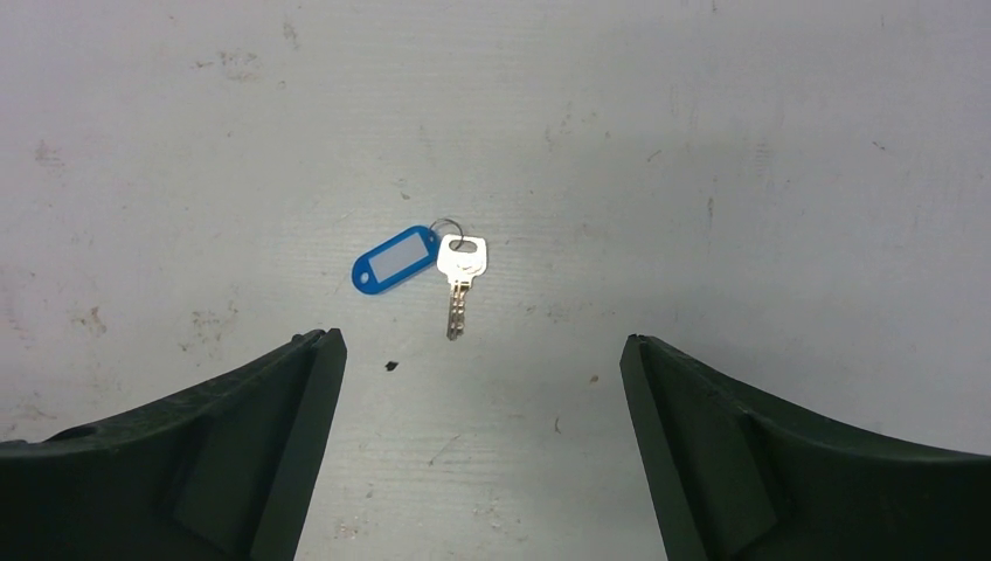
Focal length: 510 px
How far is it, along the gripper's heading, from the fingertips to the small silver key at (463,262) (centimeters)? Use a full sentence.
Counting only the direction the gripper points, the small silver key at (463,262) is ahead of the jaw tips by 9 cm.
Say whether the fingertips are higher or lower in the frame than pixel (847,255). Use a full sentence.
In the frame, the fingertips appear lower than pixel (847,255).
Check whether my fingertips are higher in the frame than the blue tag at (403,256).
No.
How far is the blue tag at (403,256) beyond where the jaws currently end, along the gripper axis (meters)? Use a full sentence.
The remaining forward travel before the fingers are even with the blue tag at (403,256) is 0.09 m.
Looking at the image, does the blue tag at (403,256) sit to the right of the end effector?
no
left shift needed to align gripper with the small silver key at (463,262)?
yes
